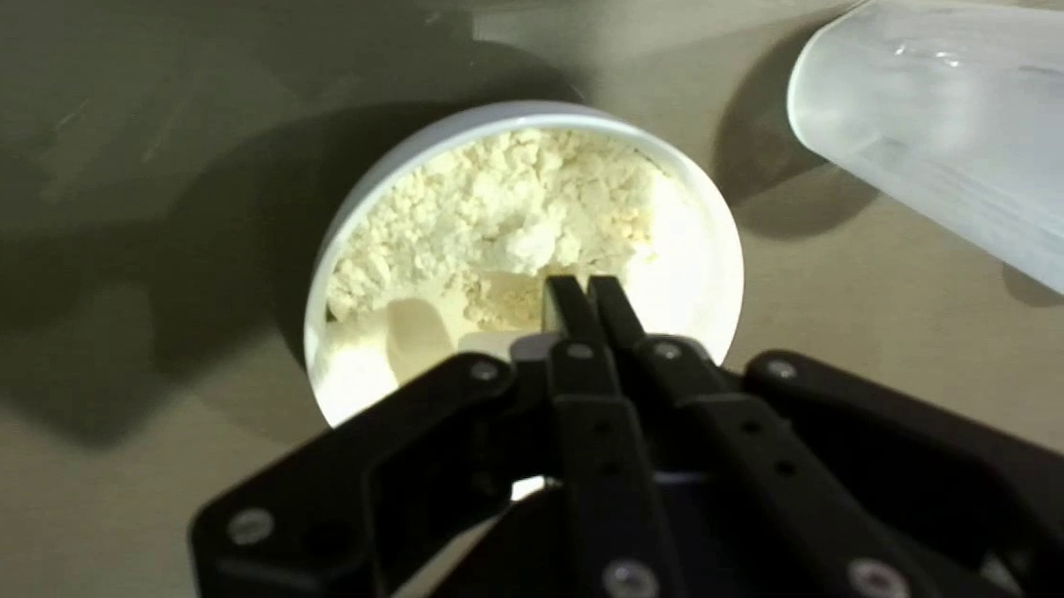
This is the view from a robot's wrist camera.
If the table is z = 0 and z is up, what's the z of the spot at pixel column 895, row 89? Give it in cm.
5.9
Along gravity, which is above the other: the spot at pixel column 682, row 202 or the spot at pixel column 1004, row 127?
spot at pixel column 1004, row 127
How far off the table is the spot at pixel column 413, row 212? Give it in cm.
5.7
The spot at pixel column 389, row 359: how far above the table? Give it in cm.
6.5
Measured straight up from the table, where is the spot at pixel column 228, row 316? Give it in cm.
0.0
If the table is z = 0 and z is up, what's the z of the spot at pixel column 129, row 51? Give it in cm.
0.0
